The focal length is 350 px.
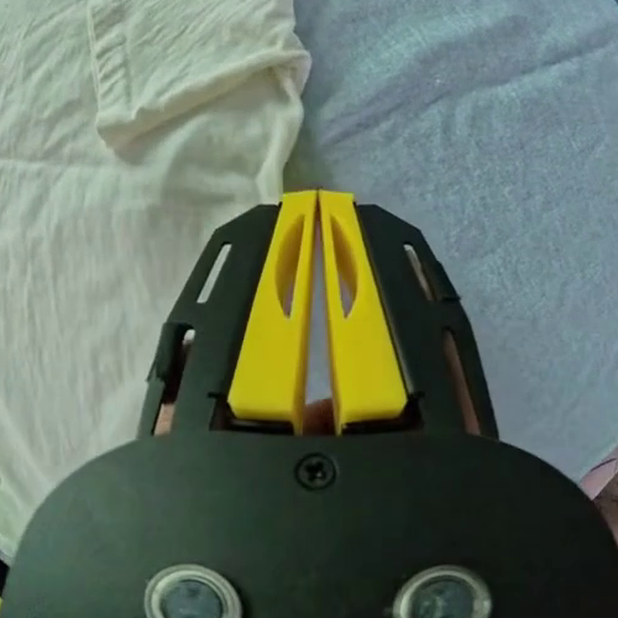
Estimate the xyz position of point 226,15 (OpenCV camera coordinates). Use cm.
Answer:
(-6.1, -19.7, 17.6)

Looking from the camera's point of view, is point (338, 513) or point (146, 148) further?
point (146, 148)

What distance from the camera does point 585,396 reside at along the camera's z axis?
0.217 m

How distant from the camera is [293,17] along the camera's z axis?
0.175 m

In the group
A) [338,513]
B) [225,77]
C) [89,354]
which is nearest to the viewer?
[338,513]

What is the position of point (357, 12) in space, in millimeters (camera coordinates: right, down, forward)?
(35, -210, 185)

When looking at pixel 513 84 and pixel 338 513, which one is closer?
pixel 338 513

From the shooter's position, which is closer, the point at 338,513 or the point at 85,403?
the point at 338,513

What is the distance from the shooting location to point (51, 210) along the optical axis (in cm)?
20.3

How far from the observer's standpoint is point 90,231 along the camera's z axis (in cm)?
20.3

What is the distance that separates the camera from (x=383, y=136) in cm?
19.7

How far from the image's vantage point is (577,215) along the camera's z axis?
0.661 feet

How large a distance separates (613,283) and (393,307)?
0.818ft

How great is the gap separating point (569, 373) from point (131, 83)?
0.380 meters

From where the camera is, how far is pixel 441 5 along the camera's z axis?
183mm

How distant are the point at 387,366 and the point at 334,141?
0.171 meters

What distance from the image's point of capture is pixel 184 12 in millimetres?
179

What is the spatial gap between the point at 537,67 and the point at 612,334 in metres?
0.220

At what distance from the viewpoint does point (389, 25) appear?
0.186 metres

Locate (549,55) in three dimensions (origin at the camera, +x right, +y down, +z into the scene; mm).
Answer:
(200, -190, 185)

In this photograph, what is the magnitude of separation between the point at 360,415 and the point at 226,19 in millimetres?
251

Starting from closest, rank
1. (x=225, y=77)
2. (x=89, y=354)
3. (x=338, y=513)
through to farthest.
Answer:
(x=338, y=513)
(x=225, y=77)
(x=89, y=354)

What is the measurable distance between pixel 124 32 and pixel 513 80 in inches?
12.07
